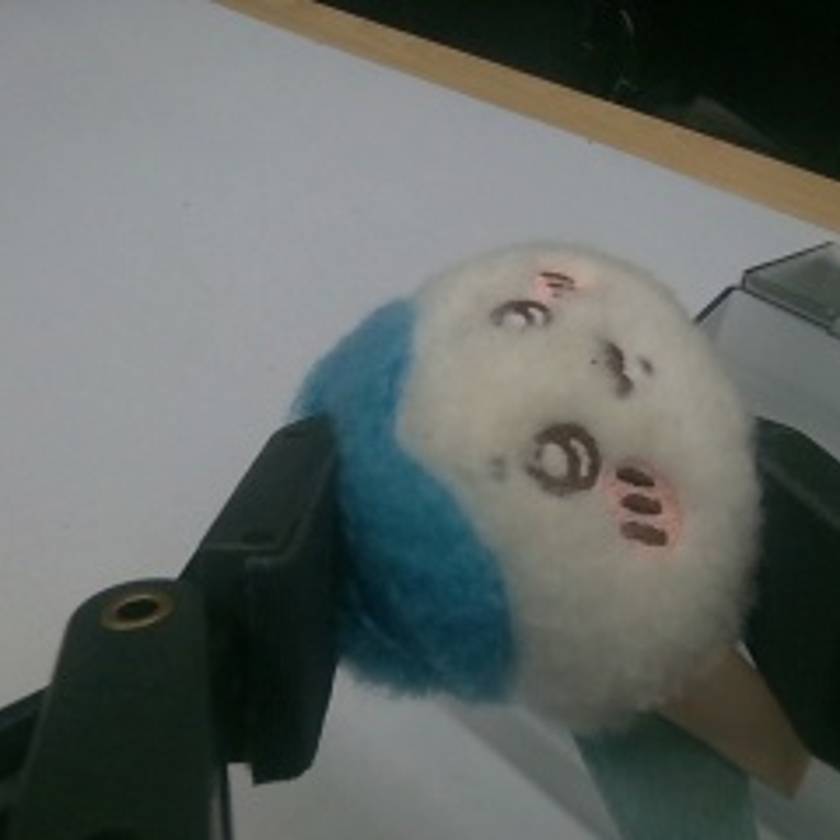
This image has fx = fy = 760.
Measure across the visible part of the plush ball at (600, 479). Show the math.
Real span ~ 4.0 cm
Edges: (345, 527), (751, 452)
Span in pixels = sqrt((751 - 345)**2 + (527 - 452)**2) = 413 px
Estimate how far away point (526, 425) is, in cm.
6.9
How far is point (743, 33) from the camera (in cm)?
182.5
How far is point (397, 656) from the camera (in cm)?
7.4
